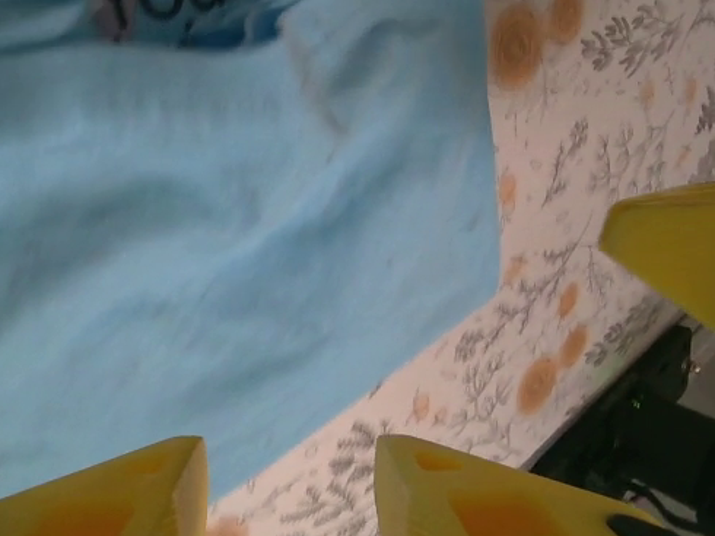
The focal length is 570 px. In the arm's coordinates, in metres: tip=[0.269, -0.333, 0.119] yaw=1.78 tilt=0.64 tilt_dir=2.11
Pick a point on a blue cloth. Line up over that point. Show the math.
Blue cloth: at (91, 250)
Where the gripper would land: (107, 305)
Error right in the image ≈ -0.004 m
Error up in the image ≈ 0.019 m
Image right, in the arm's axes = (cos(yaw), sin(yaw)) = (cos(1.78), sin(1.78)) = (-0.208, 0.978)
Image up, in the arm's axes = (-sin(yaw), cos(yaw)) = (-0.978, -0.208)
Move = error right * image right + error up * image up = -0.004 * (-0.208, 0.978) + 0.019 * (-0.978, -0.208) = (-0.018, -0.008) m
New position = tip + move = (0.269, -0.333) + (-0.018, -0.008) = (0.251, -0.341) m
Length of the move = sqrt((-0.018)^2 + (-0.008)^2) = 0.01970 m
Lined up before the move (within 0.02 m)? 0.01970 < 0.02, so yes
